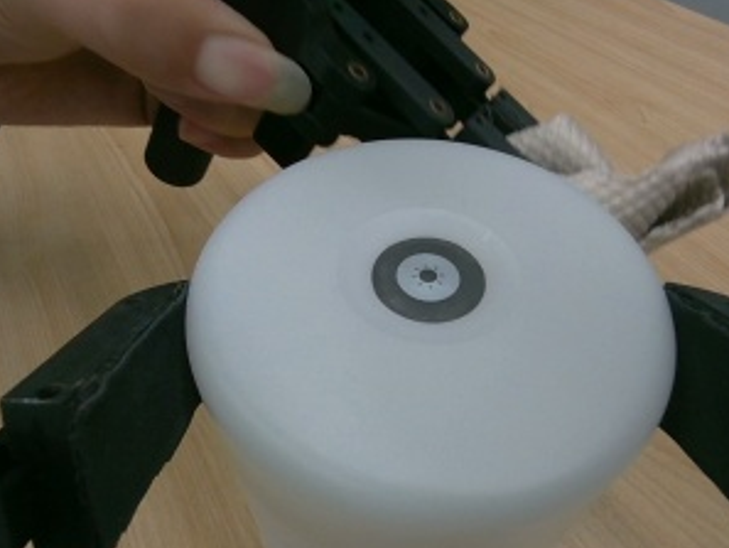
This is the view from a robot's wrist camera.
What's the distance from my viewpoint to the surface at 725,15? Tell me briefly.
About 1247 millimeters.
How far from the camera would you say the surface at 65,394 is? Answer in a sentence.
It's roughly 61 millimeters from the lens.
Which is at a greater distance from the camera, the surface at 678,345 or the surface at 543,504? Answer in a sentence.
It's the surface at 678,345.
Nearer to camera: the surface at 268,52, or the surface at 676,500? Answer in a sentence.
The surface at 268,52 is in front.
please estimate depth for the surface at 40,477
Answer in a sentence.
It's 61 millimeters away.
